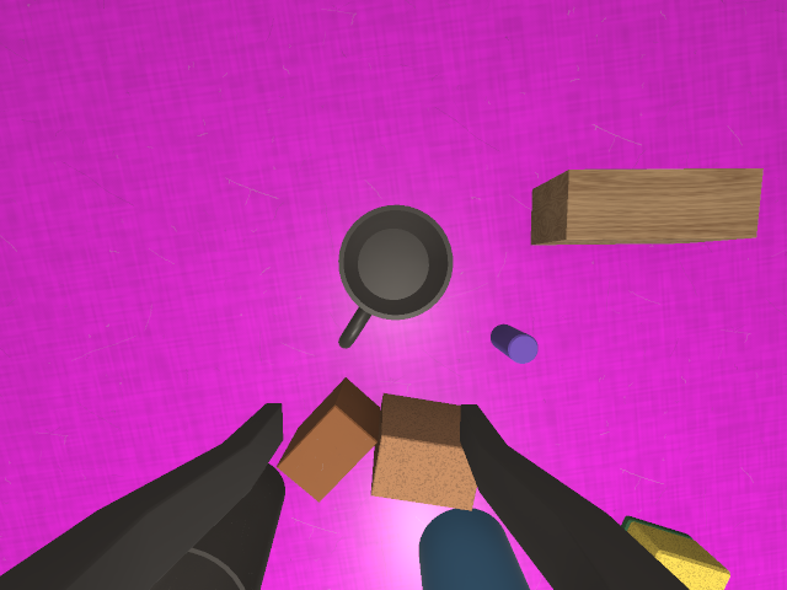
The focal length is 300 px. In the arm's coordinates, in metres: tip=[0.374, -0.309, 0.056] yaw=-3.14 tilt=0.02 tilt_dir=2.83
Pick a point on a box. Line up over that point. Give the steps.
Box: at (421, 454)
Where the gripper would land: (379, 343)
Gap right in the picture ≈ 0.030 m
Gap up in the picture ≈ -0.059 m
Picture right, in the arm's axes = (cos(yaw), sin(yaw)) = (cos(-3.14), sin(-3.14)) = (-1.000, -0.002)
Picture up, in the arm's axes = (-sin(yaw), cos(yaw)) = (0.002, -1.000)
Move = gap right * picture right + gap up * picture up = 0.030 * (-1.000, -0.002) + (-0.059) * (0.002, -1.000) = (-0.030, 0.059) m
Target = tip + move = (0.374, -0.309) + (-0.030, 0.059) = (0.344, -0.250) m
Length of the move = sqrt((-0.030)^2 + 0.059^2) = 0.066 m
Lined up before moving (within 0.02 m)? 0.066 >= 0.02, so no
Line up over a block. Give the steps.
Block: at (331, 440)
Where the gripper would land: (379, 343)
Gap right in the picture ≈ -0.033 m
Gap up in the picture ≈ -0.057 m
Picture right, in the arm's axes = (cos(yaw), sin(yaw)) = (cos(-3.14), sin(-3.14)) = (-1.000, -0.002)
Picture up, in the arm's axes = (-sin(yaw), cos(yaw)) = (0.002, -1.000)
Move = gap right * picture right + gap up * picture up = -0.033 * (-1.000, -0.002) + (-0.057) * (0.002, -1.000) = (0.033, 0.057) m
Target = tip + move = (0.374, -0.309) + (0.033, 0.057) = (0.407, -0.252) m
Length of the move = sqrt(0.033^2 + 0.057^2) = 0.066 m
Lined up before moving (within 0.02 m)? 0.066 >= 0.02, so no
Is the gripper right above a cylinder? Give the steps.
Cylinder: at (514, 343)
Where the gripper would land: (379, 343)
Gap right in the picture ≈ 0.103 m
Gap up in the picture ≈ 0.010 m
Picture right, in the arm's axes = (cos(yaw), sin(yaw)) = (cos(-3.14), sin(-3.14)) = (-1.000, -0.002)
Picture up, in the arm's axes = (-sin(yaw), cos(yaw)) = (0.002, -1.000)
Move = gap right * picture right + gap up * picture up = 0.103 * (-1.000, -0.002) + 0.010 * (0.002, -1.000) = (-0.103, -0.010) m
Target = tip + move = (0.374, -0.309) + (-0.103, -0.010) = (0.271, -0.319) m
Length of the move = sqrt((-0.103)^2 + (-0.010)^2) = 0.103 m
Lined up (within 0.02 m)? 0.103 >= 0.02, so no
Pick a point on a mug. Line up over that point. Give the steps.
Mug: at (392, 266)
Where the gripper would land: (379, 343)
Gap right in the picture ≈ 0.011 m
Gap up in the picture ≈ 0.068 m
Picture right, in the arm's axes = (cos(yaw), sin(yaw)) = (cos(-3.14), sin(-3.14)) = (-1.000, -0.002)
Picture up, in the arm's axes = (-sin(yaw), cos(yaw)) = (0.002, -1.000)
Move = gap right * picture right + gap up * picture up = 0.011 * (-1.000, -0.002) + 0.068 * (0.002, -1.000) = (-0.011, -0.068) m
Target = tip + move = (0.374, -0.309) + (-0.011, -0.068) = (0.363, -0.377) m
Length of the move = sqrt((-0.011)^2 + (-0.068)^2) = 0.069 m
Lined up before moving (within 0.02 m)? 0.069 >= 0.02, so no
